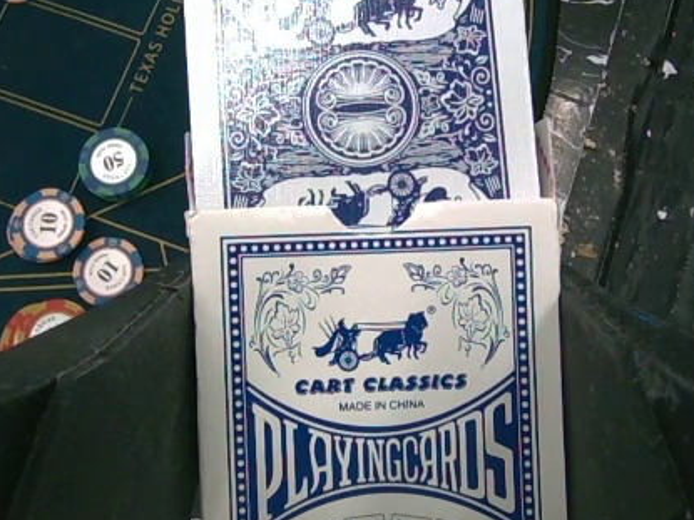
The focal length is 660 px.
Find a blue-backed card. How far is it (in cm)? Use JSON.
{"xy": [358, 52], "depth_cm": 12.3}
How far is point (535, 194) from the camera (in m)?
0.119
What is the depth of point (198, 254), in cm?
11.5
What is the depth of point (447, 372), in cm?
8.0
